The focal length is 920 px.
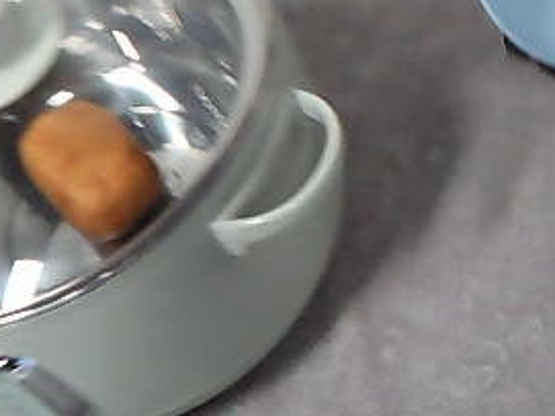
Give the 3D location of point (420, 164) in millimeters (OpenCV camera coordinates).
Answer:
(77, -23, 504)

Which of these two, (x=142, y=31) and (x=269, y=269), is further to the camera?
(x=142, y=31)

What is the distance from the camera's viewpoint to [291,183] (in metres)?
0.386

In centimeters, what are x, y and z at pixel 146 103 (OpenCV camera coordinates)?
(-7.2, -5.7, 51.3)

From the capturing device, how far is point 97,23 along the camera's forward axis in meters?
0.487

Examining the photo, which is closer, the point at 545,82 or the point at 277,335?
the point at 277,335

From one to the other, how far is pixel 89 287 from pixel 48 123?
14.8 cm

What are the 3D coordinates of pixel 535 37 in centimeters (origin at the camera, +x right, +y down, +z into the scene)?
(12.3, -8.1, 45.5)

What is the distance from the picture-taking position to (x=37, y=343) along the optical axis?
1.196ft

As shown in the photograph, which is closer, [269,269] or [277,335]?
[269,269]

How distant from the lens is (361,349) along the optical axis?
1.482 ft

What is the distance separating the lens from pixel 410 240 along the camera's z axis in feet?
1.573

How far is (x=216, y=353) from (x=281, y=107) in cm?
11.2

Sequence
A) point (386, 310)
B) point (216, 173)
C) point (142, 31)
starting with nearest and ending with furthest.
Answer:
1. point (216, 173)
2. point (386, 310)
3. point (142, 31)

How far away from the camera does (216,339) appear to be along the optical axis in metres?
0.401

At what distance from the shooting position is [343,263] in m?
0.484

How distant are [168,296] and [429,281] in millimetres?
151

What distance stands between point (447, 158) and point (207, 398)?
0.183 metres

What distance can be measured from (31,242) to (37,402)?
144mm

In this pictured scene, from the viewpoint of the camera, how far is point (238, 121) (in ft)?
1.223

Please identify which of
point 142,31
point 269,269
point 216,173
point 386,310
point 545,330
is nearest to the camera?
point 216,173

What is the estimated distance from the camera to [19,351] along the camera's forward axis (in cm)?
36.8

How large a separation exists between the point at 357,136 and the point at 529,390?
181 mm
